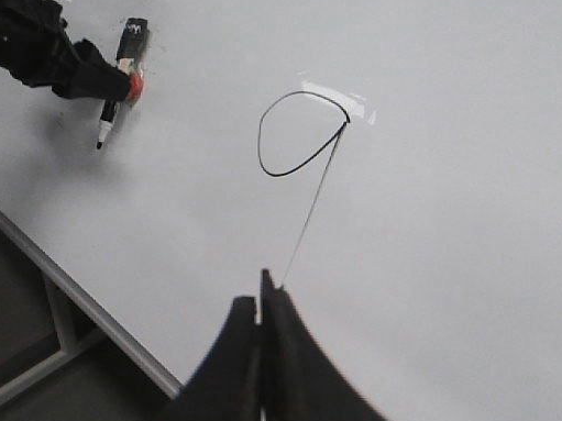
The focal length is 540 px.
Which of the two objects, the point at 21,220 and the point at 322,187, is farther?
the point at 21,220

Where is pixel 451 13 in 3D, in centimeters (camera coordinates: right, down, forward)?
(12.3, -14.3, 39.5)

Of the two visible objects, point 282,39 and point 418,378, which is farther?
point 282,39

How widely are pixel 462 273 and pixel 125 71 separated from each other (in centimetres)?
37.8

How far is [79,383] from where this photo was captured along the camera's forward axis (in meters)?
1.260

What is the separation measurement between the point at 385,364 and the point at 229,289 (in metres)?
0.152

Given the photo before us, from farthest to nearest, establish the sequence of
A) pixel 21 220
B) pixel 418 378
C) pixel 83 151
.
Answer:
pixel 21 220, pixel 83 151, pixel 418 378

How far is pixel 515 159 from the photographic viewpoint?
0.366m

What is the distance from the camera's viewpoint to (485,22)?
15.09 inches

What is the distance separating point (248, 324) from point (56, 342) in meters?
1.275

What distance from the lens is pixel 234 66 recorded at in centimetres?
49.8

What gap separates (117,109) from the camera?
1.833 feet

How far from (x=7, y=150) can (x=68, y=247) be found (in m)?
0.188

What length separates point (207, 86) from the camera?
0.514 metres

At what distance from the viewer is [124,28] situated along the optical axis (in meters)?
0.582

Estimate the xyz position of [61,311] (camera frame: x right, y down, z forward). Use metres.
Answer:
(-0.454, 0.208, 1.111)

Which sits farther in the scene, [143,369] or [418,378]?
[143,369]

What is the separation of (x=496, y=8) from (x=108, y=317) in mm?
456

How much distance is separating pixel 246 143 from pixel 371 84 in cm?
12.4

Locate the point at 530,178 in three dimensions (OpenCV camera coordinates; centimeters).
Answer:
(16.0, -2.1, 36.0)

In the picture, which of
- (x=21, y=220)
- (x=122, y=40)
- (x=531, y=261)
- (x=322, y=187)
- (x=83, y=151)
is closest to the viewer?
(x=531, y=261)

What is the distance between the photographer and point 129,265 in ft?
1.823

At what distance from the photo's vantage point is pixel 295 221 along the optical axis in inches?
17.82
